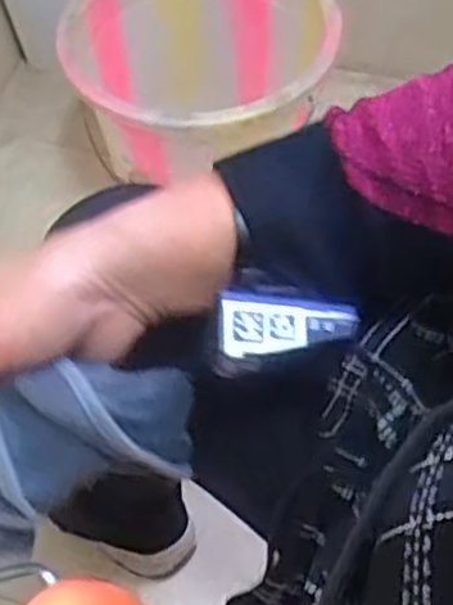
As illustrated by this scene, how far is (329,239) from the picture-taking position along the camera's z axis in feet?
1.294

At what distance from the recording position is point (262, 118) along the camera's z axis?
882mm

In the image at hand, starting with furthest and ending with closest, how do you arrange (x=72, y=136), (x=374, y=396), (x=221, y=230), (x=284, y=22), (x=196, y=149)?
(x=72, y=136), (x=284, y=22), (x=196, y=149), (x=374, y=396), (x=221, y=230)

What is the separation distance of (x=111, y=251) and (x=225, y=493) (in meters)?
0.205

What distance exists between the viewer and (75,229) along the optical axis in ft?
1.291

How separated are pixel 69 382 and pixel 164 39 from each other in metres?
0.809

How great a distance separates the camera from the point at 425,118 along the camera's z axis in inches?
15.21

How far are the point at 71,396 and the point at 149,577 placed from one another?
52.8cm

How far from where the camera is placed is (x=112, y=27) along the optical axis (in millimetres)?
1077

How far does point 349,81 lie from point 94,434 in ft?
3.337

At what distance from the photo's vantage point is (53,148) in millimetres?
1239

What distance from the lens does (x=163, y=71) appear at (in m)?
1.119

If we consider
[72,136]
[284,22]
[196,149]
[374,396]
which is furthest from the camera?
[72,136]

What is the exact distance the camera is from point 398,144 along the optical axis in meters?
0.385

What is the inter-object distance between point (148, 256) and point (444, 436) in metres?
0.183

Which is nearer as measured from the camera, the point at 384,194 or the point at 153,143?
the point at 384,194

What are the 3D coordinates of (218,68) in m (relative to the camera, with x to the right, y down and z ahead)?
(-0.011, -0.313, 1.128)

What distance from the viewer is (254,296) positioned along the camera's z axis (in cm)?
38.7

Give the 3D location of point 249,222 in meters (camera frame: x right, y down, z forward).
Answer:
(0.010, -0.037, 0.387)

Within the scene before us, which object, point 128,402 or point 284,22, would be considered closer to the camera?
point 128,402

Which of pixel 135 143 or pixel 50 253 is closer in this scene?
pixel 50 253

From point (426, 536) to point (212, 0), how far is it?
94.3cm

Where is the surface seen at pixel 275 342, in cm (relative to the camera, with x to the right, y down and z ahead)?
(2.2, 1.8, 37.8)
